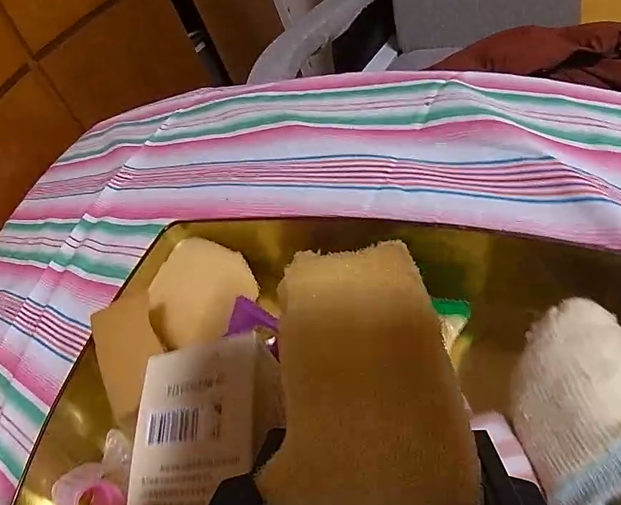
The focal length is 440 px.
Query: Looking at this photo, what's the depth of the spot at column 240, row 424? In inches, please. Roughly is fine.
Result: Looks like 5 inches.
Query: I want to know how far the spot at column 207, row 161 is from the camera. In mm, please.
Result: It's 399 millimeters away.
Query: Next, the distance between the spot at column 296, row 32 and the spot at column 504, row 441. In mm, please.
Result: Roughly 631 millimeters in a straight line.
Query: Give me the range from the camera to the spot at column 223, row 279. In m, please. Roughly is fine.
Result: Around 0.23 meters.
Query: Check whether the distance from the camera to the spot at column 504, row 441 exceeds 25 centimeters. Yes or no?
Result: no
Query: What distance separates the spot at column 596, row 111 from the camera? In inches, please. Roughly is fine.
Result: Roughly 11 inches from the viewpoint.
